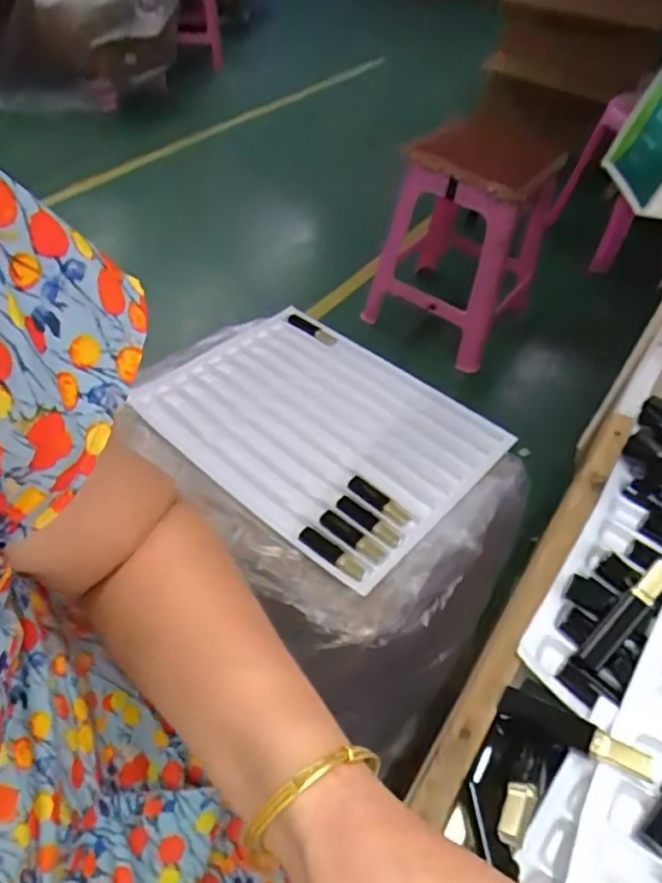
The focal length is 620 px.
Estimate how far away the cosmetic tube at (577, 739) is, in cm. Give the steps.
Endpoints: (499, 700), (654, 766)
True size ≈ 9.6 cm
Apparent size = sqrt((654 - 499)^2 + (766 - 700)^2) = 168 px
Depth = focal length * true size / apparent size = 620 * 9.6 / 168 = 35.4 cm
